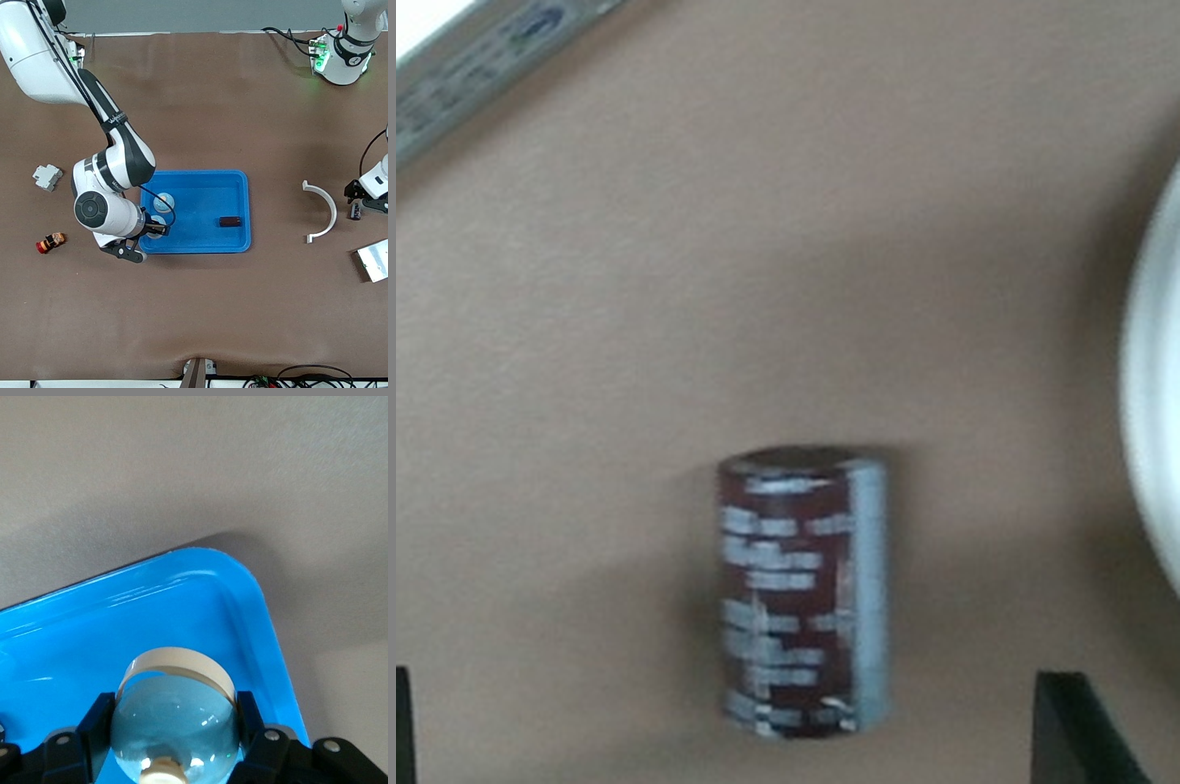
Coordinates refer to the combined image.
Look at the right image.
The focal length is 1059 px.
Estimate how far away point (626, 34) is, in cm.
20.3
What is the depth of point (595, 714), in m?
0.210
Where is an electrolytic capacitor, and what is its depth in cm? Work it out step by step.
Pixel: (799, 594)
Opposite edges: (724, 592), (889, 592)
Span in the image = 889 - 724 = 165 px
Physical span ≈ 2.9 cm
Distance = focal length × physical span / span in the image = 1059 × 2.9 / 165 = 18.6 cm
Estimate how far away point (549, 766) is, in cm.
21.1
